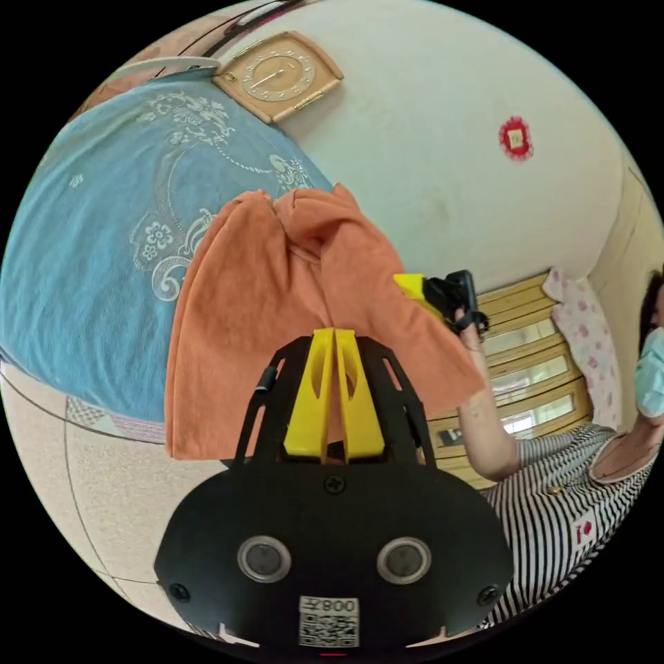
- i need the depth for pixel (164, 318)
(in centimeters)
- approximately 17.7 centimeters
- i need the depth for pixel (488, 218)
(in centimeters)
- approximately 97.6 centimeters
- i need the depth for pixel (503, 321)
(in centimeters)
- approximately 153.2 centimeters
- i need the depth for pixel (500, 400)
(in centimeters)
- approximately 141.1 centimeters
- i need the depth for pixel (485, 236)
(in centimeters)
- approximately 112.2 centimeters
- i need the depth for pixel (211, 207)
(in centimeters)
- approximately 26.1 centimeters
